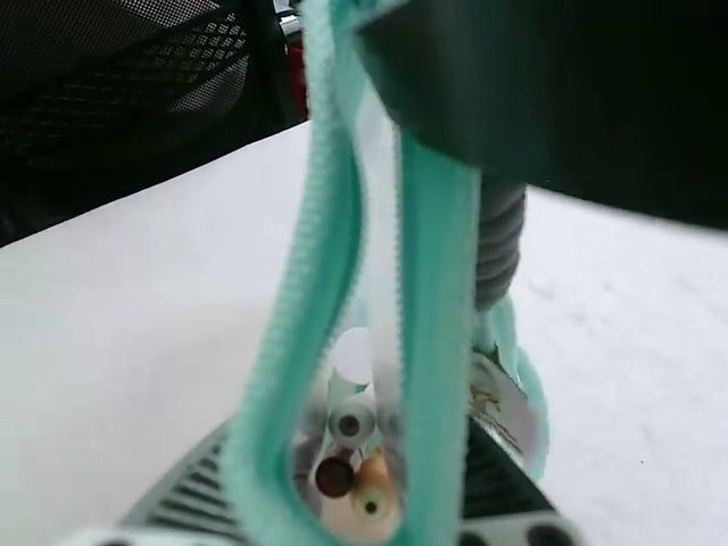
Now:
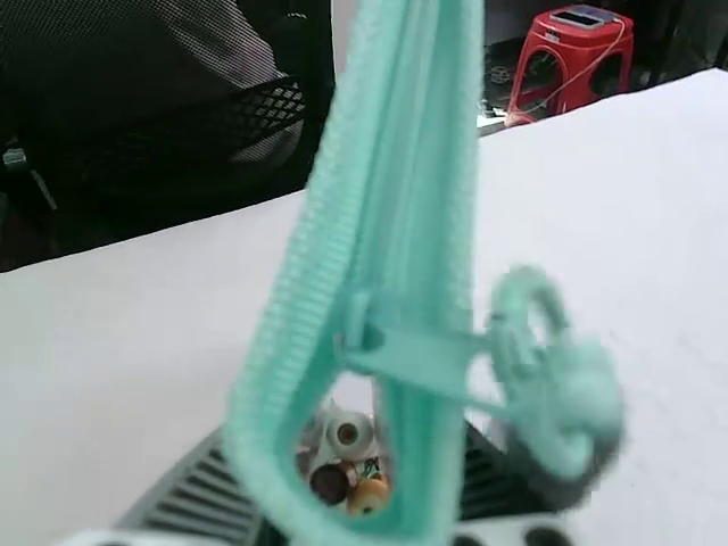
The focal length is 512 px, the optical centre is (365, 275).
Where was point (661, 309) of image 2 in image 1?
[627, 254]
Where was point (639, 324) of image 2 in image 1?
[604, 274]
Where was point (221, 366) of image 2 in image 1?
[135, 376]
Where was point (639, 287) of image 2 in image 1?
[602, 229]
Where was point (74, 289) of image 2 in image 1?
out of view
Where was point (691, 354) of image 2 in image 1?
[663, 304]
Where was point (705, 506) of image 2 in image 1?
[690, 484]
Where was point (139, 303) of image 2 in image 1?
[34, 307]
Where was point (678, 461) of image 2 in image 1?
[657, 433]
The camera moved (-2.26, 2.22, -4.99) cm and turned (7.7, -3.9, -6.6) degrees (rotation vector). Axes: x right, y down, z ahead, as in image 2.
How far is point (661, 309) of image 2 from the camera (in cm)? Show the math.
In image 1: (627, 254)
Lens distortion: small
Without the rotation = (627, 254) rotated by (-7.7, 3.9, 6.6) degrees = (672, 357)
Shift in y = 357 - 309 = 48 px
Pixels from centre = 357 - 275 = 82 px
Depth = (focal length * move down - pixels from centre * move ahead) / shift = (512 * 2.22 - 82 * (-4.99)) / 48 = (1136.64 - (-409.18)) / 48 = 1545.82 / 48 = 32.2 cm
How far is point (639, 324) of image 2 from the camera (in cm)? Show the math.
In image 1: (604, 274)
Lens distortion: small
Without the rotation = (604, 274) rotated by (-7.7, 3.9, 6.6) degrees = (646, 375)
Shift in y = 375 - 324 = 51 px
Pixels from centre = 375 - 275 = 100 px
Depth = (focal length * move down - pixels from centre * move ahead) / shift = (512 * 2.22 - 100 * (-4.99)) / 51 = (1136.64 - (-499)) / 51 = 1635.64 / 51 = 32.1 cm
